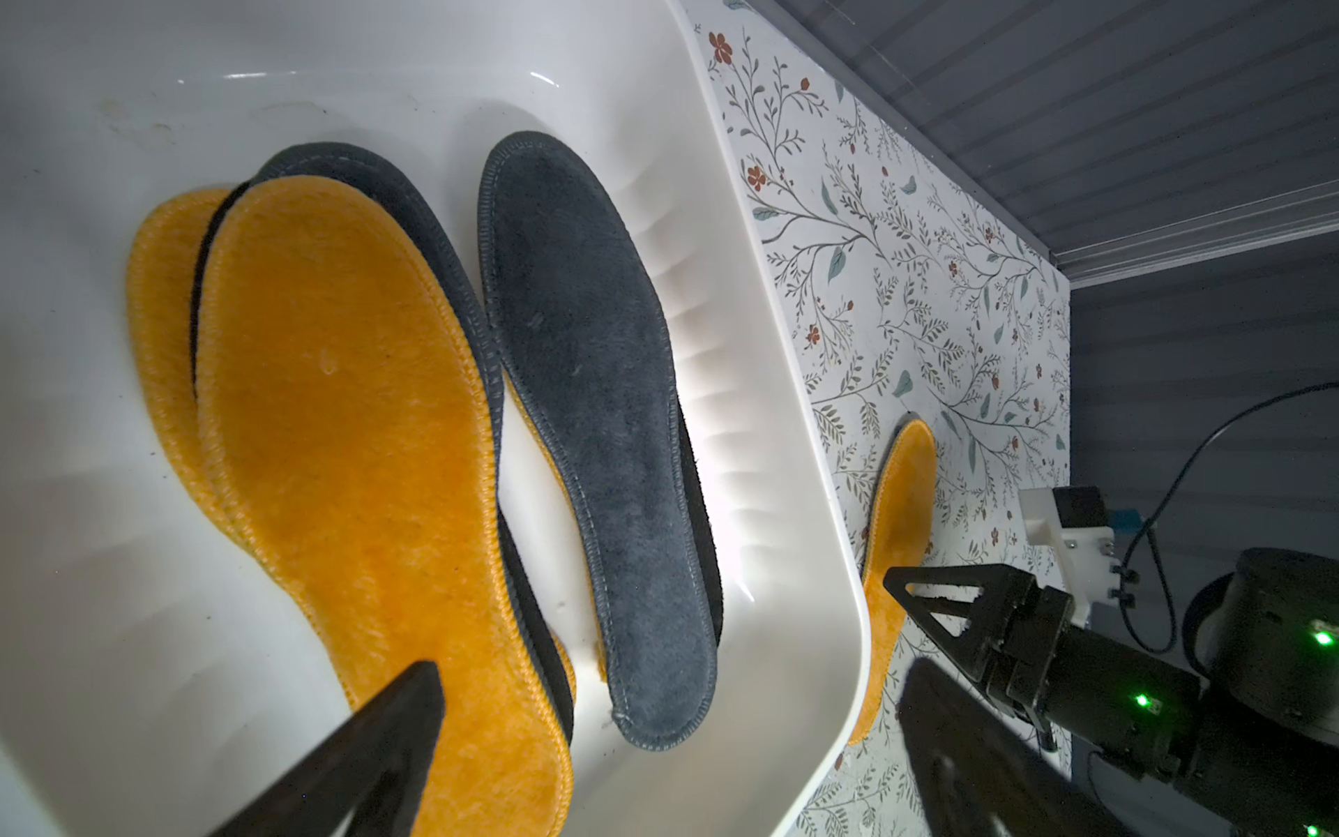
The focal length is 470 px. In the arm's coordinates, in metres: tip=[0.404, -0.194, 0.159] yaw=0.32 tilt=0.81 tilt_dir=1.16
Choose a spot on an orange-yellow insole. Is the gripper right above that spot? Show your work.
Orange-yellow insole: pixel (904, 498)
Going straight down, the gripper lands at: (513, 582)
Error right in the image ≈ 0.313 m
Error up in the image ≈ 0.017 m
Image right, in the arm's axes = (cos(yaw), sin(yaw)) = (cos(0.32), sin(0.32)) = (0.949, 0.315)
Image up, in the arm's axes = (-sin(yaw), cos(yaw)) = (-0.315, 0.949)
Move = error right × image right + error up × image up = 0.313 × (0.949, 0.315) + 0.017 × (-0.315, 0.949) = (0.292, 0.115) m
Goal = tip + move = (0.404, -0.194) + (0.292, 0.115) = (0.696, -0.079) m
Length of the move = √(0.292² + 0.115²) = 0.314 m
Lined up (within 0.02 m)? 0.314 ≥ 0.02, so no
